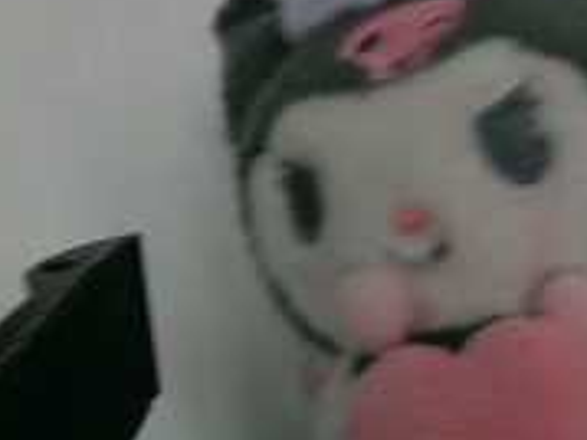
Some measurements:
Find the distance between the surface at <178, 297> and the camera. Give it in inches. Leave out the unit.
6.0
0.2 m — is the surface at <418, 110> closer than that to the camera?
yep
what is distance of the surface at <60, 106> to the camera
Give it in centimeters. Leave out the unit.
18.7
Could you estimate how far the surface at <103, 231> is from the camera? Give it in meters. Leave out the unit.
0.166
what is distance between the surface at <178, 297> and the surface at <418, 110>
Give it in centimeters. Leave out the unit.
7.6
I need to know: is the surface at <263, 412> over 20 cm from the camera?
nope
